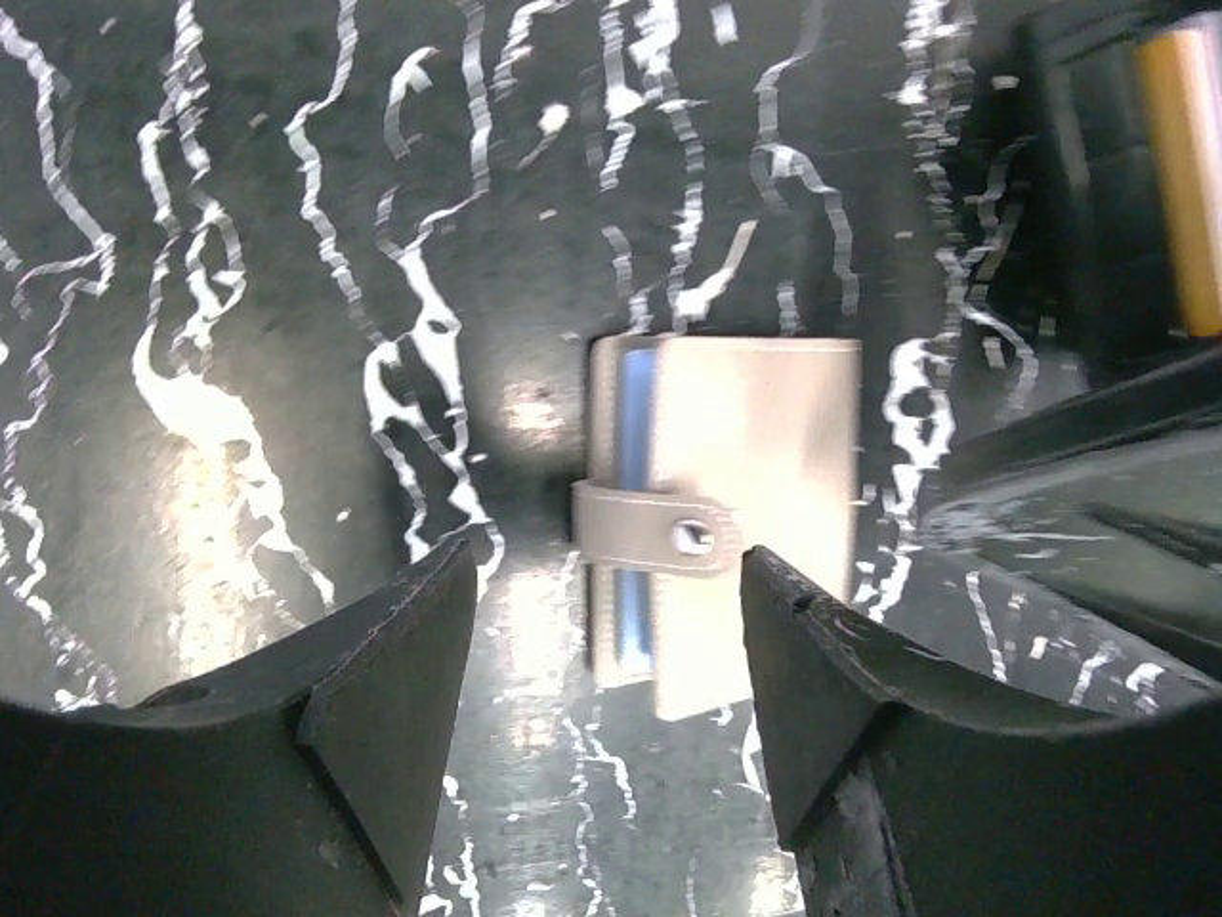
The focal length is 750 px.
The strap, length end to end? A rough figure will do.

2 inches

2 inches: is the strap wider than that? Reply YES or NO.

NO

Using depth, how far is the card holder near (753, 415) from the strap near (634, 530)? A rough figure will do.

2 inches

